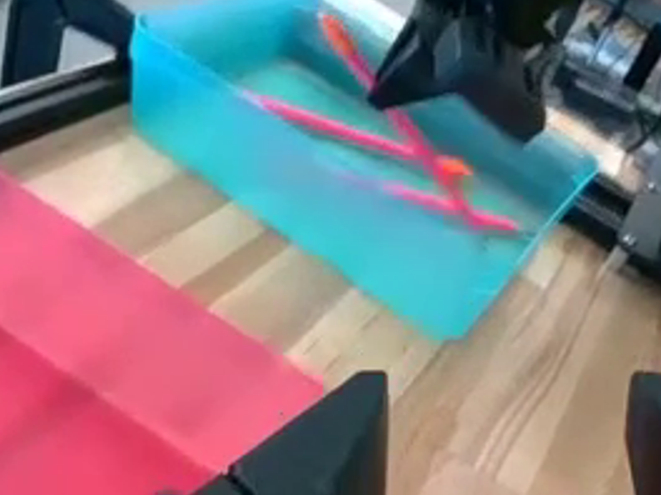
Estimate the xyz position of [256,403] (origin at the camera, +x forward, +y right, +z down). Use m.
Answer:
(0.319, -0.027, 0.061)

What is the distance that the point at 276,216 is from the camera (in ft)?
1.565

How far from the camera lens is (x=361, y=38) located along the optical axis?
61.7 cm

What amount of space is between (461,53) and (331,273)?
0.527 feet

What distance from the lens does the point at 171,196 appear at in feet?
1.556

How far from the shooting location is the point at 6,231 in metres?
0.348

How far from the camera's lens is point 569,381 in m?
0.454

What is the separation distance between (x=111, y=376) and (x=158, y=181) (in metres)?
0.156

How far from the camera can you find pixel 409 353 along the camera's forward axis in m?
0.433

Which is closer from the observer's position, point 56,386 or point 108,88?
point 56,386

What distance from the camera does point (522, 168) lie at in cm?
57.8

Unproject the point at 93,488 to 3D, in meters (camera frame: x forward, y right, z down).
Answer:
(0.321, -0.089, 0.092)

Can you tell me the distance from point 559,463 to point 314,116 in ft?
0.979

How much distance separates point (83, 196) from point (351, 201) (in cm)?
14.1

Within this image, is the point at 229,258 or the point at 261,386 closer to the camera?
the point at 261,386

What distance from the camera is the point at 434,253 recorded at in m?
0.430

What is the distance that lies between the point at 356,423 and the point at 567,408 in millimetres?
378

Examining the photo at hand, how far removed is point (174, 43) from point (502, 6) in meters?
0.221

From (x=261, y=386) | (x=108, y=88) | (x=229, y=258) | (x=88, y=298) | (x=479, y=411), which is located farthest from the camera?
(x=108, y=88)

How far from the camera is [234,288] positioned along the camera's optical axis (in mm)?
431

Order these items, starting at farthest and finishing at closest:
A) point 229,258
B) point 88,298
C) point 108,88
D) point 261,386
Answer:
point 108,88, point 229,258, point 88,298, point 261,386

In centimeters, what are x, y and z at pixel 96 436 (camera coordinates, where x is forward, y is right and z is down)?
(34.0, -9.2, 7.6)
